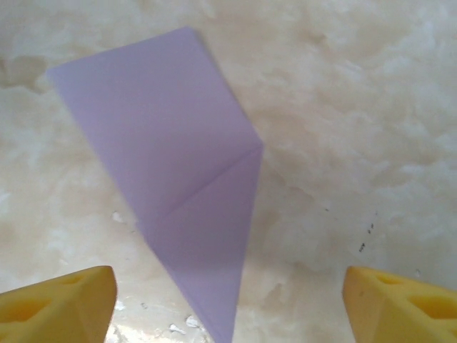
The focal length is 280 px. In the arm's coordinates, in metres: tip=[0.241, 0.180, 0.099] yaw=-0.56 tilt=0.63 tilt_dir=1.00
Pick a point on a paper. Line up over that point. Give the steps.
Paper: pixel (156, 110)
Spot straight below the gripper: (228, 253)
Offset right in the image: about -0.050 m
Offset up in the image: about 0.099 m
Image right, in the arm's axes = (cos(yaw), sin(yaw)) = (cos(-0.56), sin(-0.56)) = (0.847, -0.531)
Image up, in the arm's axes = (-sin(yaw), cos(yaw)) = (0.531, 0.847)
Move = offset right * image right + offset up * image up = -0.050 * (0.847, -0.531) + 0.099 * (0.531, 0.847) = (0.010, 0.110) m
Target = tip + move = (0.241, 0.180) + (0.010, 0.110) = (0.251, 0.290) m
Distance to move = sqrt(0.010^2 + 0.110^2) = 0.110 m
Lined up to begin with (within 0.02 m)? 0.110 >= 0.02, so no
